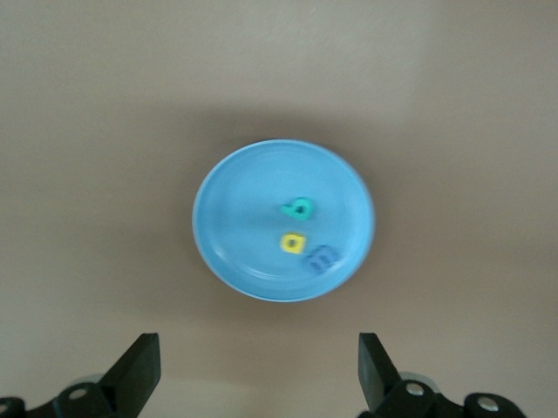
the blue plate at (234, 218) left or right of hand ... Left
depth to the blue plate at (234, 218) ... 0.393 metres
Gripper-view vertical move to the blue plate at (234, 218) ... Up
